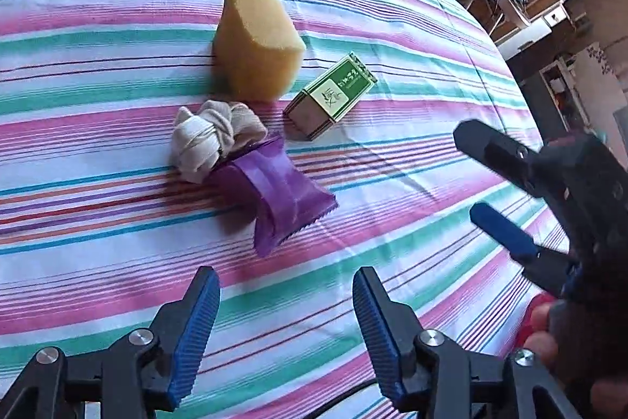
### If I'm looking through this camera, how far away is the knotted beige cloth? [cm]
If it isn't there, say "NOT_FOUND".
16.4cm

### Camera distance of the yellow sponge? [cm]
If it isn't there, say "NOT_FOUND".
16.5cm

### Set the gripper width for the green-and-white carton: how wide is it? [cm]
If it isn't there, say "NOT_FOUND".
3.0cm

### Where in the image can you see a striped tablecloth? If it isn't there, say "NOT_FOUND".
52,80

